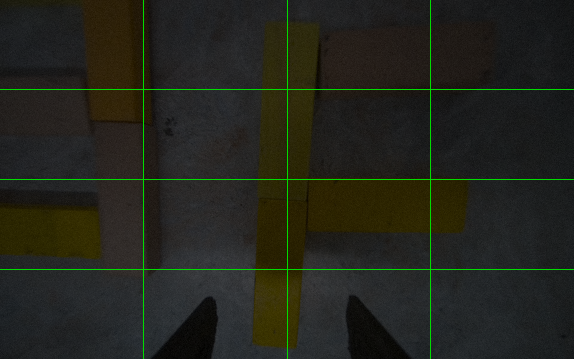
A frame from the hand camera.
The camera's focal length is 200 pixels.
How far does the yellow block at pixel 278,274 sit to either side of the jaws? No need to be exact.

Should be 1 mm left.

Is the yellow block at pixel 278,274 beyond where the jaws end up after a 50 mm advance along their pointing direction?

no

